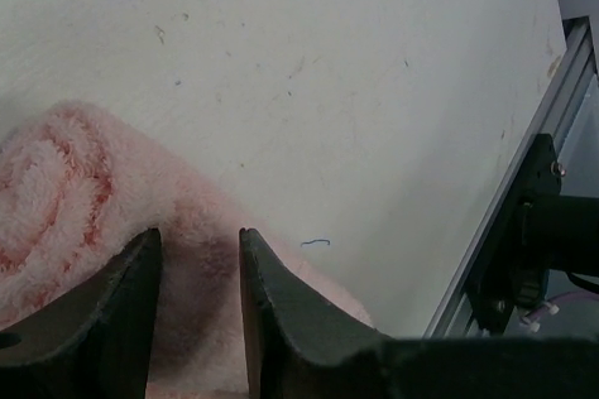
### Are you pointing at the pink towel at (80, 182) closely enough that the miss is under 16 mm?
Nope

